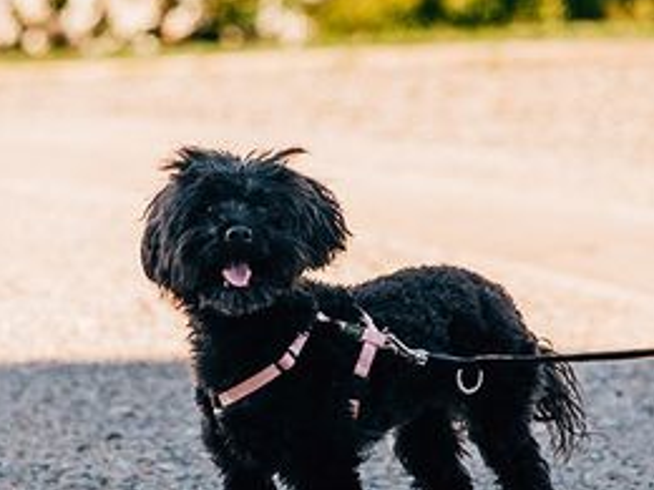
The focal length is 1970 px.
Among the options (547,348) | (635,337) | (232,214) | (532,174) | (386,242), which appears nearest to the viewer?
(232,214)

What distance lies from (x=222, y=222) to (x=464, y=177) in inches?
254

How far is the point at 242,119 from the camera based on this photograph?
12307mm

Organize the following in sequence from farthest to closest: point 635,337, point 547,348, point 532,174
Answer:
point 532,174 > point 635,337 > point 547,348

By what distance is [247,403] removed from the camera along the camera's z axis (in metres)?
4.30

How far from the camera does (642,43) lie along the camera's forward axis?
1542cm

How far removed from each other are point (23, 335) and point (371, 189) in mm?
3091

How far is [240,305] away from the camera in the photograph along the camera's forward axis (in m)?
4.17

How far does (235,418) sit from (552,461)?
1.88 meters

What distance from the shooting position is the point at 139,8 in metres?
15.9

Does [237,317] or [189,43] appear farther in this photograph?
[189,43]

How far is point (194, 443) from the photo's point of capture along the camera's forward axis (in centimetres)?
601

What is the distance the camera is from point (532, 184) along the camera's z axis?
1026cm

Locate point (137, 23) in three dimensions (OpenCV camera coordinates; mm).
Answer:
(-1529, -1783, 15832)

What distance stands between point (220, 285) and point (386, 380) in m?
0.50

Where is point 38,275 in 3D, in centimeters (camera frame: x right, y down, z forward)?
(-123, 13, 839)

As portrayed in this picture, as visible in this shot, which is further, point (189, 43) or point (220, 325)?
point (189, 43)

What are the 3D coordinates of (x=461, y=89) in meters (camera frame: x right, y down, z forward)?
(0.93, -1.08, 13.73)

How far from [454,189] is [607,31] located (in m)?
6.64

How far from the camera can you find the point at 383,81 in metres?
14.2

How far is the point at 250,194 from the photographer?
4205 mm

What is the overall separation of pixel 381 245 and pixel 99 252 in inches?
49.6

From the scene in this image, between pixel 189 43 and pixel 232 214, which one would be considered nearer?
pixel 232 214
